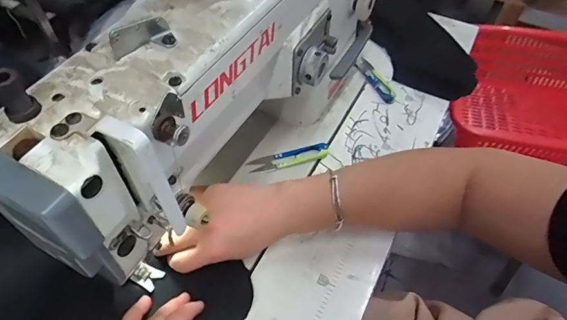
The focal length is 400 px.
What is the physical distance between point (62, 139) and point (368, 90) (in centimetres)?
43.8

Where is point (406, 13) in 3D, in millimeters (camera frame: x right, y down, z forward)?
(195, -231, 634)

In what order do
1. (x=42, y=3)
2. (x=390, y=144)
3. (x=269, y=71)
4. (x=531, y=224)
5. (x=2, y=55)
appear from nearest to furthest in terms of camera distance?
(x=531, y=224) < (x=269, y=71) < (x=390, y=144) < (x=42, y=3) < (x=2, y=55)

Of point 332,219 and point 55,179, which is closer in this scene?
point 55,179

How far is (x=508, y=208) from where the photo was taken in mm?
336

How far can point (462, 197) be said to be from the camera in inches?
13.91

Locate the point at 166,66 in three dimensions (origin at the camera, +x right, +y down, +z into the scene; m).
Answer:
(-0.075, -0.060, 0.258)

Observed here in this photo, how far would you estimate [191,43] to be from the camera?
272 mm

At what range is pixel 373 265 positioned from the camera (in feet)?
1.389

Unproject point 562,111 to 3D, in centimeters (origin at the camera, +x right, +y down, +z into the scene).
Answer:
(63.3, -11.0, 90.9)

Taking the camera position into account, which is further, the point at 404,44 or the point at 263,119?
the point at 404,44

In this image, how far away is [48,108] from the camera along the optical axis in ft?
0.760

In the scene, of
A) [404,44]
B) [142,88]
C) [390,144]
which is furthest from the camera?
[404,44]

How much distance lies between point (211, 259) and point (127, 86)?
7.50 inches

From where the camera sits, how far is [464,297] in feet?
3.607

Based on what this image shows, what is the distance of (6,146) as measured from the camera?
22.0cm

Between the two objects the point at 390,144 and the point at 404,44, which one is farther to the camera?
the point at 404,44

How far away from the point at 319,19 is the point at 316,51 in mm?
38

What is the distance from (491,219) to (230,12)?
0.896ft

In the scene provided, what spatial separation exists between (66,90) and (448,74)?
0.487m

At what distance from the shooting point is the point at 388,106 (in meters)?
0.554

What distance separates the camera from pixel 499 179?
1.139 ft

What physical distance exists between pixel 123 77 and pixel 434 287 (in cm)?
108.6
